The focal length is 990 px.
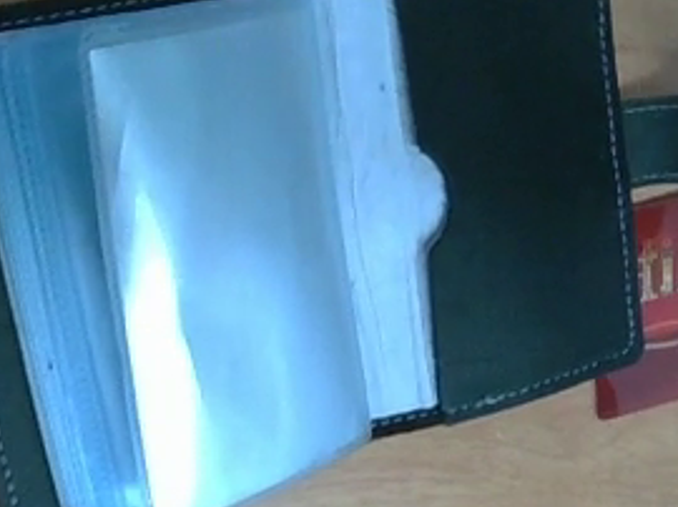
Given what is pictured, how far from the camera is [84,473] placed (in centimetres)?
18.2

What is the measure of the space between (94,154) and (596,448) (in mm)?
165

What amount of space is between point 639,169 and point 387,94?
0.073 metres

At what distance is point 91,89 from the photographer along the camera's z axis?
155 millimetres

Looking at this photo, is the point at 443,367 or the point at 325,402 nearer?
the point at 325,402

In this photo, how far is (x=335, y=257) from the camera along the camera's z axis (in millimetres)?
209

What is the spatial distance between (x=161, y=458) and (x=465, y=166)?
9.4cm

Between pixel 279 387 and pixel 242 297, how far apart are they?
0.069ft

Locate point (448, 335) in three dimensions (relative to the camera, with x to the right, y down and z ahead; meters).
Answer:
(0.024, 0.018, 0.225)

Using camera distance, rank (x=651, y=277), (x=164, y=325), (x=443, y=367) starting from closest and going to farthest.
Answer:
(x=164, y=325) < (x=443, y=367) < (x=651, y=277)

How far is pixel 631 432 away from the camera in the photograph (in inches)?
10.72

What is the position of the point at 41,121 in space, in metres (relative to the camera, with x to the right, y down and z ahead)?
(-0.051, -0.023, 0.167)

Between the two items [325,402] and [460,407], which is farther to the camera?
[460,407]

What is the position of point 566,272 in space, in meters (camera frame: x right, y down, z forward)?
(0.052, 0.005, 0.242)

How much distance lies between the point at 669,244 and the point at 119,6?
156 mm

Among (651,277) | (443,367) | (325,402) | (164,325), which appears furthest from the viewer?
(651,277)

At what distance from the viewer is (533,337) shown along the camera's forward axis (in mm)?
239

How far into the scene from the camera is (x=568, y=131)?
0.236m

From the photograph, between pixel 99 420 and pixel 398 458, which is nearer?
pixel 99 420

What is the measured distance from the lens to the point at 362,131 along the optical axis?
208 mm

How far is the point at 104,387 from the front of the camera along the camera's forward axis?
18.0 cm

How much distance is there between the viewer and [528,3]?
225 mm

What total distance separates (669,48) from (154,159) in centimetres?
14.6
